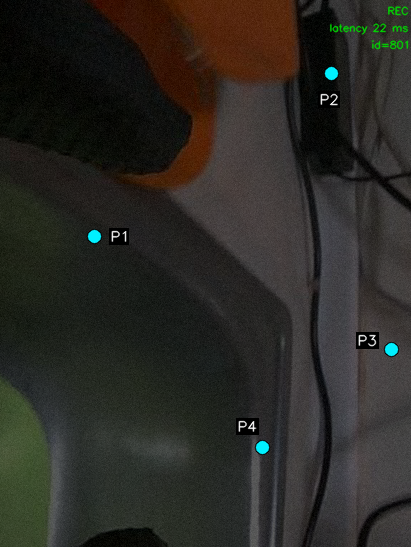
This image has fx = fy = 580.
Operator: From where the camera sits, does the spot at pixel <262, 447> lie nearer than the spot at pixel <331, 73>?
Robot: yes
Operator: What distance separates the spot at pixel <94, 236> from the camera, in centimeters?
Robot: approximately 25.0 centimeters
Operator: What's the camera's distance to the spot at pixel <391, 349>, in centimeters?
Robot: approximately 46.3 centimeters
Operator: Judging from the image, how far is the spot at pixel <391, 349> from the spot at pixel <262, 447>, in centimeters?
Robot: approximately 15.8 centimeters
